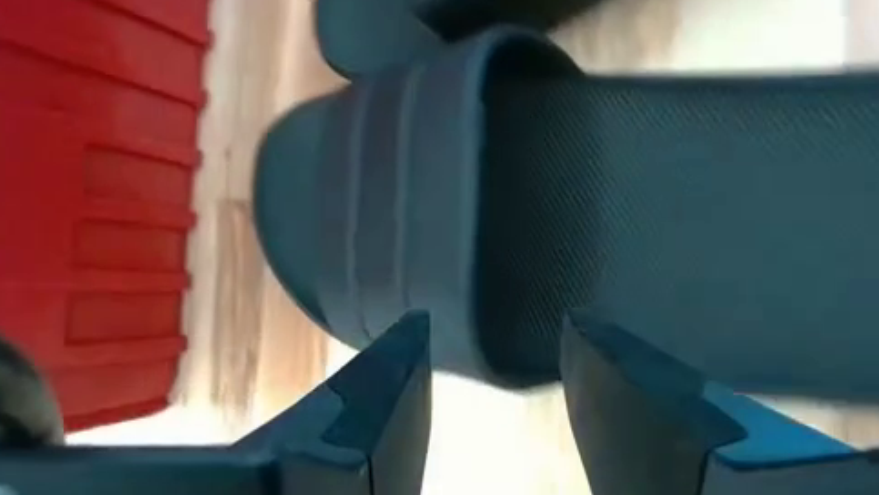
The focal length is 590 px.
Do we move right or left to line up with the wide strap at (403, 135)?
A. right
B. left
B

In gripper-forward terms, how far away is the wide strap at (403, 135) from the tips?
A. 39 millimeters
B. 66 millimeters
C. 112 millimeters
B

